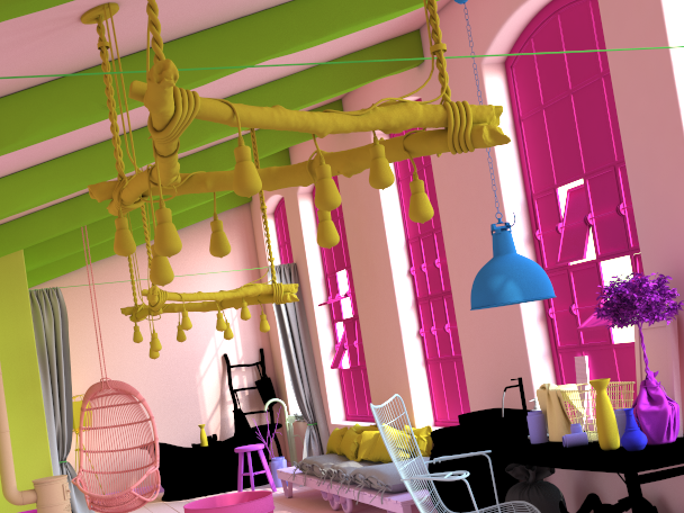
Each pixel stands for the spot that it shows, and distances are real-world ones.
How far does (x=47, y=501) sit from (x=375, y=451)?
3003 millimetres

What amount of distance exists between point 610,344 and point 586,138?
1.39 meters

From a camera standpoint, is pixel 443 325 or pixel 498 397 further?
pixel 443 325

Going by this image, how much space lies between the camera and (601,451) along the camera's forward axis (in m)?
5.51

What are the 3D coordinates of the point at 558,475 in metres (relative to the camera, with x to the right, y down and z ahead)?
(1.54, 1.57, 7.17)

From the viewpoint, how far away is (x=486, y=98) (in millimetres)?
7593

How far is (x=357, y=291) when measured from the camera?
10.6m

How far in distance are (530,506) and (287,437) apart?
689cm

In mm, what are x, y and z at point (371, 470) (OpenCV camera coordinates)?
(260, 1874, 8679)

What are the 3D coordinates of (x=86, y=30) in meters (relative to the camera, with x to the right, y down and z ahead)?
(-1.26, -1.11, 4.90)

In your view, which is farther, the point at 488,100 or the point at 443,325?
the point at 443,325

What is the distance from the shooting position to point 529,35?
7.32m

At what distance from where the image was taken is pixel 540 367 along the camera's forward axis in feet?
24.4

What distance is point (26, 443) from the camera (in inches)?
387

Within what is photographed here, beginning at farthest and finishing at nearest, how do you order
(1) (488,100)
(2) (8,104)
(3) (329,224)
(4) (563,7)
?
(1) (488,100)
(4) (563,7)
(2) (8,104)
(3) (329,224)

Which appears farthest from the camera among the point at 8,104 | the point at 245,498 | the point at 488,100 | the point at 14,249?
the point at 245,498

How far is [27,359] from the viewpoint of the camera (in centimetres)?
995

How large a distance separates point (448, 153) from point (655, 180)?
8.58ft

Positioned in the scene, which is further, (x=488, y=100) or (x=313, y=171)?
(x=488, y=100)

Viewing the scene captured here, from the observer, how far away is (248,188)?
340cm

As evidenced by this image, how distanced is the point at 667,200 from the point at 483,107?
2160mm

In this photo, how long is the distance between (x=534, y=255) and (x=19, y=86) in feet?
13.0

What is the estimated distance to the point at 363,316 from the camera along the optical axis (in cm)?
1050
